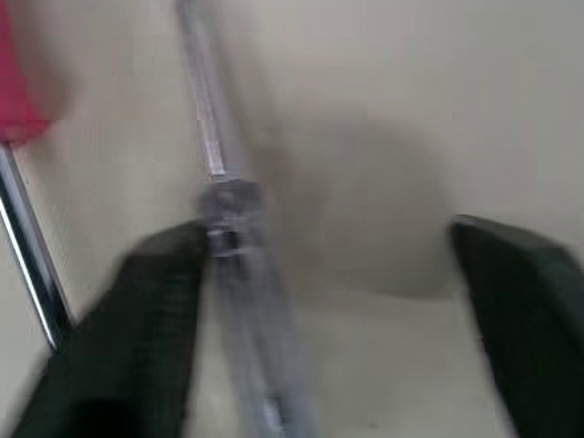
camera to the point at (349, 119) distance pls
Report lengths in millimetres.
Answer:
~105 mm.
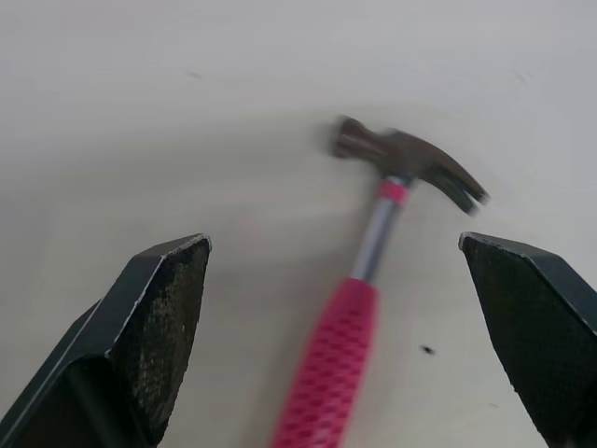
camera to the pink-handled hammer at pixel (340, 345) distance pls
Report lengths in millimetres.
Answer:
~125 mm.
